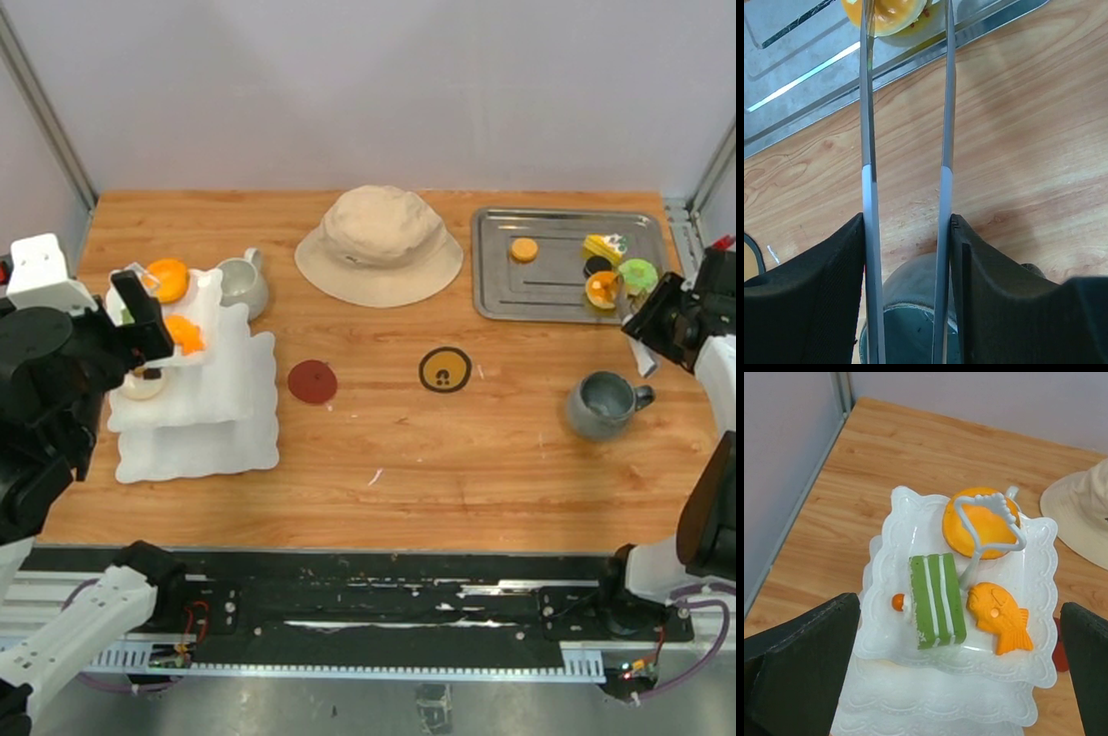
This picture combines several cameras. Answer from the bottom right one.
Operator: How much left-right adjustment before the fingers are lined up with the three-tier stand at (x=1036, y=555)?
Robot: Roughly 0.063 metres to the right for the three-tier stand at (x=1036, y=555).
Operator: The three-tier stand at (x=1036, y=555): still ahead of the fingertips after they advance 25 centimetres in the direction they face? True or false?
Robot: False
